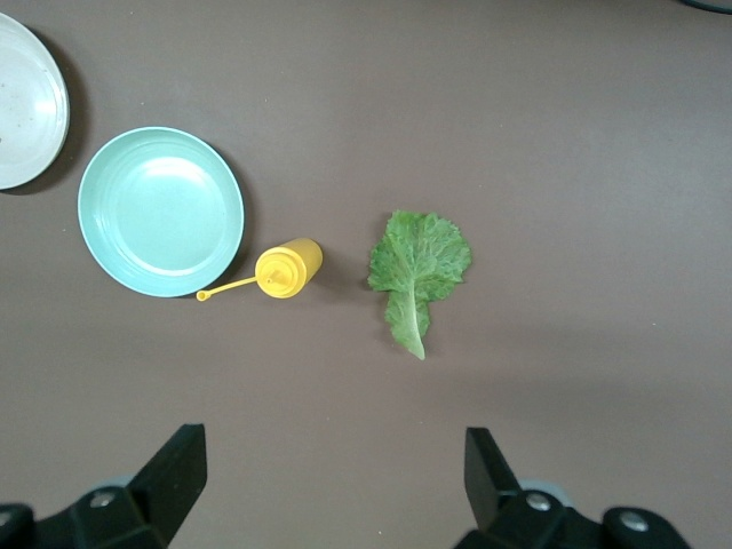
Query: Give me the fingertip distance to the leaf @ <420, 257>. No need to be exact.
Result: 37 centimeters
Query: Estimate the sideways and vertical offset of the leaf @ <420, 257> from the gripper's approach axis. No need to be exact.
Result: 7 centimeters right, 4 centimeters up
